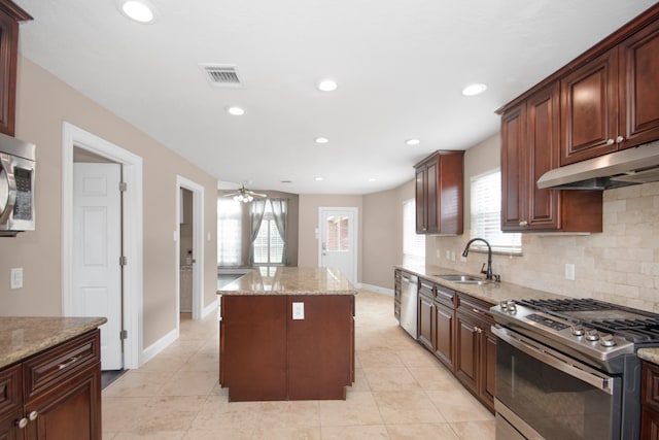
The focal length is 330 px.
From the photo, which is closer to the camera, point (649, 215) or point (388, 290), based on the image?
point (649, 215)

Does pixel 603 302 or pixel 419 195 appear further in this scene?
pixel 419 195

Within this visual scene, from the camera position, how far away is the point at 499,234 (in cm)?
331

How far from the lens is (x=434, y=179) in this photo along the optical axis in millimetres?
4109

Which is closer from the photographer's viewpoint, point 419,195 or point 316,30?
point 316,30

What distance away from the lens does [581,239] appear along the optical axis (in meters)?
2.31

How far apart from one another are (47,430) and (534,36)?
2.85m

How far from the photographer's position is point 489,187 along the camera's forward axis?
3.51 metres

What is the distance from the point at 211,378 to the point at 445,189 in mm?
3237

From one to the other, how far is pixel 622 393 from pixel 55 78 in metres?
3.52

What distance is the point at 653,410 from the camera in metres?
1.27

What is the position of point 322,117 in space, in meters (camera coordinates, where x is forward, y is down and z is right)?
(2.89, -0.90, -0.06)

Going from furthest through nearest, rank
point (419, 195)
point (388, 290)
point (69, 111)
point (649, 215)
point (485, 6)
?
point (388, 290) > point (419, 195) > point (69, 111) > point (649, 215) > point (485, 6)

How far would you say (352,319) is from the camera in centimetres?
274

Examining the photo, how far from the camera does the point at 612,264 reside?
207 cm

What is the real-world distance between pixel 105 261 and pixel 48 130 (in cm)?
148

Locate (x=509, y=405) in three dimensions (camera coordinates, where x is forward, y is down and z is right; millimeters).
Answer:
(1989, 1122, 1088)

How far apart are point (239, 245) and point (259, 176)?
3.28 metres

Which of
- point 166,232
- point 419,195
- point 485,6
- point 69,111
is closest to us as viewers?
point 485,6

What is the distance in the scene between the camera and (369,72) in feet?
6.80

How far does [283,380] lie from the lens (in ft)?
8.78

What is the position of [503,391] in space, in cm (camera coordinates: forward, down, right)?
(206, 107, 109)

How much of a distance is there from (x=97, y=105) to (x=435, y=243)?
14.0 feet
